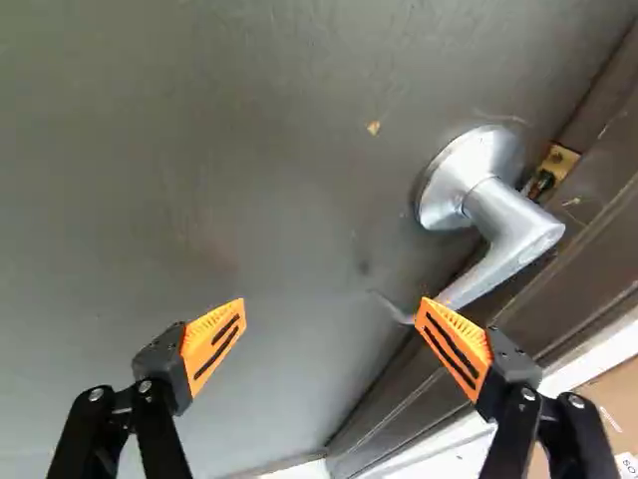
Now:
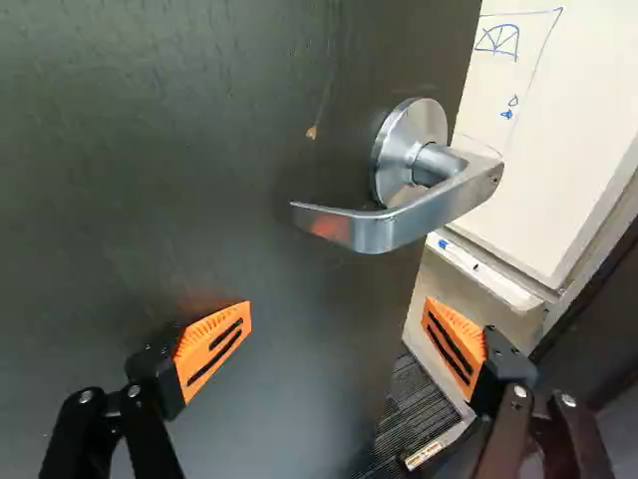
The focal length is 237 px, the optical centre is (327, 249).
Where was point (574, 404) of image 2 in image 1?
on the gripper
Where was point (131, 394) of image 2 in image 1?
on the gripper
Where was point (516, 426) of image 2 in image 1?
on the gripper
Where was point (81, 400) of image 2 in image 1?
on the gripper
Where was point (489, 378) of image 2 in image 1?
on the gripper
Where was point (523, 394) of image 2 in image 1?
on the gripper
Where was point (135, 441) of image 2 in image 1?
on the gripper
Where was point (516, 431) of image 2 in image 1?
on the gripper
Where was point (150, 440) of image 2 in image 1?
on the gripper
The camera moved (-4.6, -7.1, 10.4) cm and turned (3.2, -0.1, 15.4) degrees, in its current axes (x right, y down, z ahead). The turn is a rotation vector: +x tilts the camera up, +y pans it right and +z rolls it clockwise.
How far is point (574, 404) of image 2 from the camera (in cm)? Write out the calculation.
Match in image 1: it moves with the camera, so can't triangulate
Depth by eye ≈ 9.4 cm
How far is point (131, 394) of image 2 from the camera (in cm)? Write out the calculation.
Match in image 1: it moves with the camera, so can't triangulate
Depth by eye ≈ 9.7 cm
